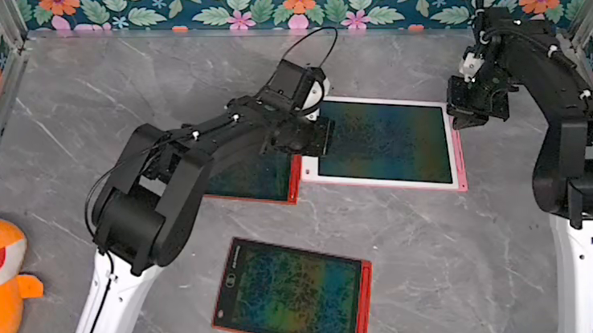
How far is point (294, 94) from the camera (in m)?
0.862
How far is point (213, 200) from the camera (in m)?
0.986
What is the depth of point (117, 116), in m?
1.099
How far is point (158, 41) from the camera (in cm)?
122.3
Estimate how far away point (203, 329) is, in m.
0.860
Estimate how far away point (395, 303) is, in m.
0.880
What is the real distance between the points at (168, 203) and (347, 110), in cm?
56.0
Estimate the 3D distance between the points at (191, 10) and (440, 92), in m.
0.527
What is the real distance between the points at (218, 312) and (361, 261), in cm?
23.3
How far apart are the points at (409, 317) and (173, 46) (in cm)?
67.7
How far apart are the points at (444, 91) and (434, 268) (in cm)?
36.4
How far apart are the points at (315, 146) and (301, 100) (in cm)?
9.8
